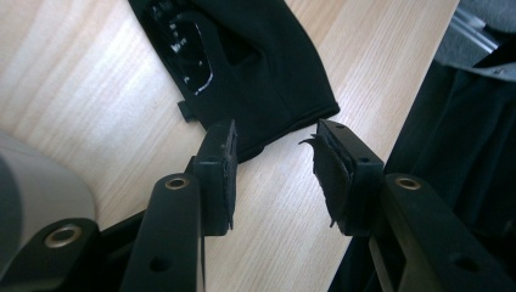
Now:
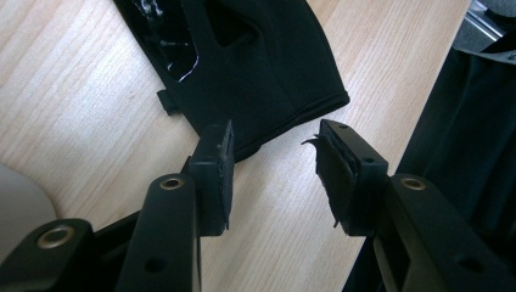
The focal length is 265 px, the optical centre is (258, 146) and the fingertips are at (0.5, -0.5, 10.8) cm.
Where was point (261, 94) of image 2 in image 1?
[263, 104]
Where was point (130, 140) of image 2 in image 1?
[154, 142]
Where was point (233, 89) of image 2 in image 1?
[240, 100]
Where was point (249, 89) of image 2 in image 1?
[254, 100]
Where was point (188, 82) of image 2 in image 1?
[203, 94]
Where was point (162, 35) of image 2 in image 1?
[182, 56]
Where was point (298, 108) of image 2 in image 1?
[295, 116]
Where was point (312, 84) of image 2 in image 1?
[307, 96]
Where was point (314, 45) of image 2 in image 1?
[309, 63]
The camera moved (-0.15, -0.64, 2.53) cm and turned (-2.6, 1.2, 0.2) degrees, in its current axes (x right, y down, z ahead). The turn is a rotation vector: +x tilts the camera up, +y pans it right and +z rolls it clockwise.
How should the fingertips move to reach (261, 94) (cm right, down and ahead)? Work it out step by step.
Match in image 1: (263, 104)
Lens distortion: small
With the camera's turn undone = (263, 104) rotated by (2.6, -1.2, -0.2) degrees = (257, 92)
Parallax in x = 257 - 261 = -4 px, too small to triangulate
Depth by eye ≈ 13.2 cm
Right of the camera = (x - centre x) × depth / focal length = (261 - 258) × 13.2 / 265 = 0.1 cm
Down from the camera = (y - centre y) × depth / focal length = (94 - 146) × 13.2 / 265 = -2.6 cm
From the fingertips = (right, down, depth) - fingertips = (0.1, -2.6, 13.2) - (0.5, -0.5, 10.8) = (-0.4, -2.1, 2.4) cm
Between the fingers? no
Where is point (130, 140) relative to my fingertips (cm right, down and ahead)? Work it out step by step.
Match in image 1: (154, 142)
Lens distortion: small
With the camera's turn undone = (154, 142) rotated by (2.6, -1.2, -0.2) degrees = (147, 130)
Parallax in x = 147 - 130 = 17 px
Pixels from centre = 147 - 258 = -111 px
Depth = (focal length × move right - pixels from centre × move ahead) / parallax = (265 × (-0.15) - (-111) × 2.53) / 17 = (-39.75 - (-280.83)) / 17 = 241.08 / 17 = 14.2 cm
Right of the camera = (x - centre x) × depth / focal length = (130 - 258) × 14.2 / 265 = -6.9 cm
Down from the camera = (y - centre y) × depth / focal length = (140 - 146) × 14.2 / 265 = -0.3 cm
From the fingertips = (right, down, depth) - fingertips = (-6.9, -0.3, 14.2) - (0.5, -0.5, 10.8) = (-7.4, 0.2, 3.4) cm
Between the fingers? no
